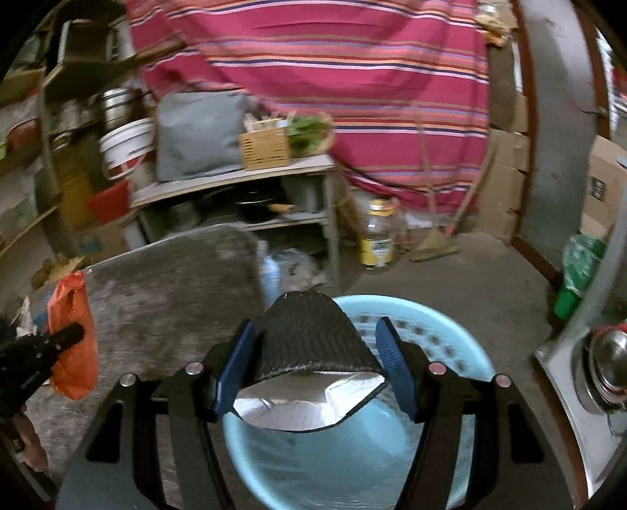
Which is closer to the camera if you compare the black foil-lined pouch @ (310,345) and the light blue basket @ (383,445)? Reply in plain English.
the black foil-lined pouch
Give me the depth of the spot at pixel (261,118). Round it. Reply in plain English.
Estimated at 80 cm.
Estimate the distance from the camera to the spot at pixel (477,275). Round it. Reply in plain English.
I'd say 100 cm.
Has the spot at pixel (406,91) got more than 59 cm of space between it and the camera? Yes or no?
Yes
I want to know how far the spot at pixel (386,398) is from the camera. Round it. Reply in plain English.
Roughly 32 cm.
